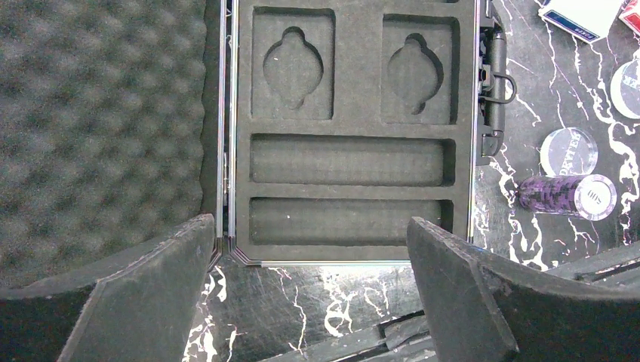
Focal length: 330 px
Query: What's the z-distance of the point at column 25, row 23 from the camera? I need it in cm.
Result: 18.1
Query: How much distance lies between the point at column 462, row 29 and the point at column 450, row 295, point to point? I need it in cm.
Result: 25.7
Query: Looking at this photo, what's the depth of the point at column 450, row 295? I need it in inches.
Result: 3.9
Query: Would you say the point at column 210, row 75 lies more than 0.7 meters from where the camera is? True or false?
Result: False.
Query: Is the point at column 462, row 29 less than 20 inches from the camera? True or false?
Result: True.
